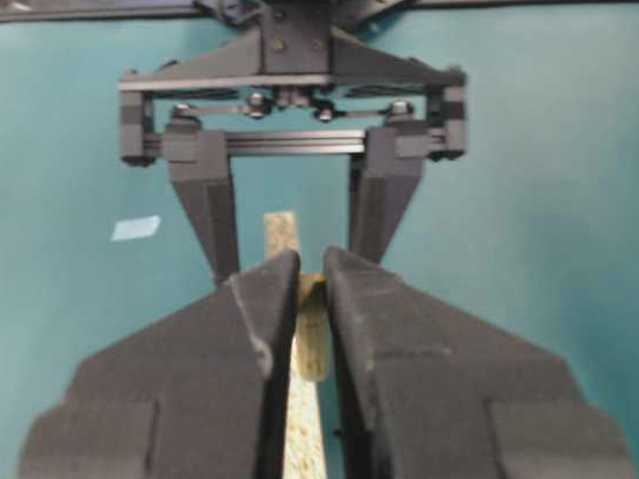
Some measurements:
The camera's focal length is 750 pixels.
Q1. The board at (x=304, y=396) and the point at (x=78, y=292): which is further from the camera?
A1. point at (x=78, y=292)

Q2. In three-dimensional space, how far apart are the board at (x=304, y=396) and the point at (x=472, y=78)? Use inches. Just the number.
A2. 13.9

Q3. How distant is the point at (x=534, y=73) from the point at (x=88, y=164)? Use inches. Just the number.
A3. 13.3

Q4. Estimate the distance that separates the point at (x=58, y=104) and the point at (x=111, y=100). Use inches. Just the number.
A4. 1.6

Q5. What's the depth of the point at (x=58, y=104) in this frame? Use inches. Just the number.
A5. 22.7

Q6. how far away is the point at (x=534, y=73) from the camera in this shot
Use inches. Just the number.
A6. 23.0

